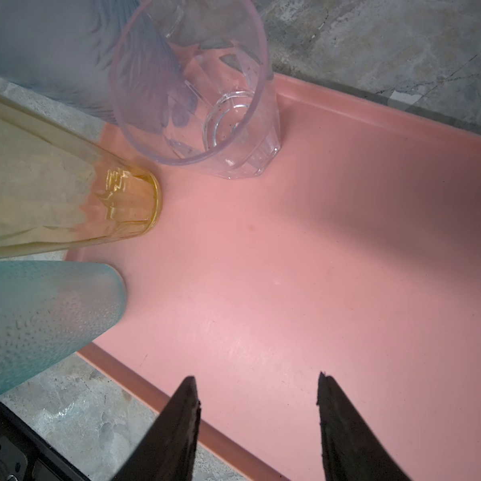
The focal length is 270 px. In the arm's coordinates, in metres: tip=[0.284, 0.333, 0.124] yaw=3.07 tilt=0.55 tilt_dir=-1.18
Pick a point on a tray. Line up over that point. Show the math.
Tray: pixel (415, 263)
Where the gripper would land: (292, 313)
Gap right in the picture ≈ 0.083 m
Gap up in the picture ≈ 0.038 m
Picture right, in the arm's axes = (cos(yaw), sin(yaw)) = (cos(3.07), sin(3.07)) = (-0.997, 0.072)
Picture up, in the arm's axes = (-sin(yaw), cos(yaw)) = (-0.072, -0.997)
Move = gap right · picture right + gap up · picture up = 0.083 · (-0.997, 0.072) + 0.038 · (-0.072, -0.997) = (-0.085, -0.032) m
New position = tip + move = (0.284, 0.333) + (-0.085, -0.032) = (0.199, 0.301) m
Length of the move = √((-0.085)² + (-0.032)²) = 0.091 m
Lined up already (within 0.02 m)? 0.091 ≥ 0.02, so no
